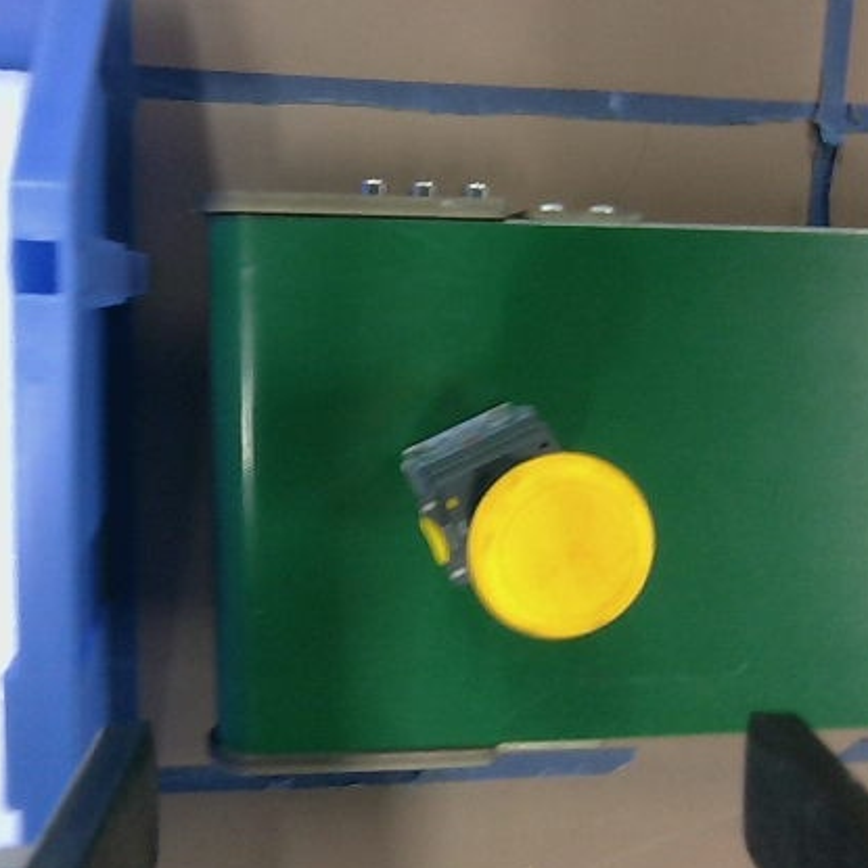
Hey, if I want the gripper to line up with the yellow button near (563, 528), should it head down or up in the picture?

up

Is the yellow button left of the robot's gripper in this frame? Reply YES or NO.

NO

